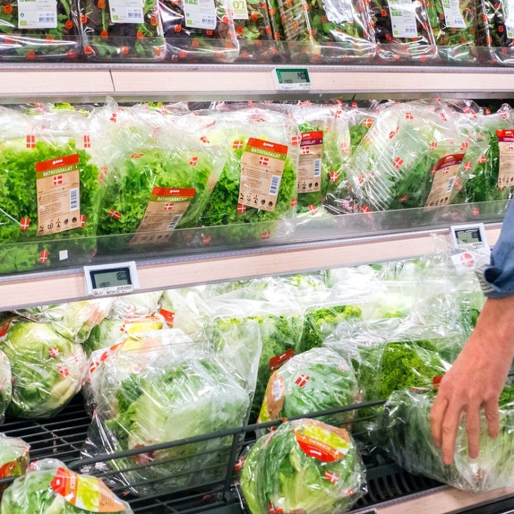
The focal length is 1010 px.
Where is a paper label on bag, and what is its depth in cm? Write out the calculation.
Position in the image: (58, 194)
Edges: (55, 233), (61, 157)
Size in the image = √((61 − 55)² + (233 − 157)²) = 76 px
Real size ≈ 12.3 cm
Distance = focal length × real size / size in the image = 1010 × 12.3 / 76 = 163.5 cm
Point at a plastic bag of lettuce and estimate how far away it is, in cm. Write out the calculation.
Position in the image: (163, 412)
Edges: (133, 341), (198, 484)
Size in the image = √((198 − 133)² + (484 − 341)²) = 157 px
Real size ≈ 26.3 cm
Distance = focal length × real size / size in the image = 1010 × 26.3 / 157 = 169.2 cm
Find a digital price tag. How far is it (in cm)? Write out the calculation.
Position in the image: (110, 279)
Edges: (85, 282), (137, 276)
Size in the image = √((137 − 85)² + (282 − 276)²) = 52 px
Real size ≈ 8.4 cm
Distance = focal length × real size / size in the image = 1010 × 8.4 / 52 = 163.2 cm
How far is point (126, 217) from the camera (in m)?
1.716
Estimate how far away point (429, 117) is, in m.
2.118
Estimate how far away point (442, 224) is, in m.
2.013
